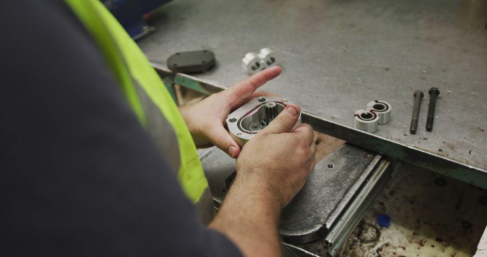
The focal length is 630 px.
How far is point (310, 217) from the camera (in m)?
0.890
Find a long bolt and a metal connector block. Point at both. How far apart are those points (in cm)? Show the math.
Long bolt: at (431, 108), depth ≈ 100.7 cm
Metal connector block: at (255, 117), depth ≈ 99.1 cm
Difference in the image plane ≈ 28.3 cm
Depth difference = 100.7 − 99.1 = 1.6 cm
Straight-line distance = √(difference in the image plane² + depth difference²) = √(28.3² + 1.6²) = 28.3 cm
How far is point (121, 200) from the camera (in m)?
0.613
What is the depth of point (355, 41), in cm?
127.7
